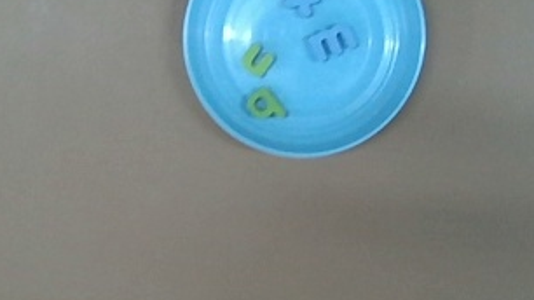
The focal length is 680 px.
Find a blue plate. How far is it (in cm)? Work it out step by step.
Location: (304, 34)
Edge pixels: (184, 36), (424, 36)
Apparent size = 424 − 184 = 240 px
Real size ≈ 19.9 cm
Depth = focal length × real size ÷ apparent size = 680 × 19.9 ÷ 240 = 56.4 cm
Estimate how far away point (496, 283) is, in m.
0.595
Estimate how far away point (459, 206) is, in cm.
59.0
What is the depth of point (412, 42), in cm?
55.7
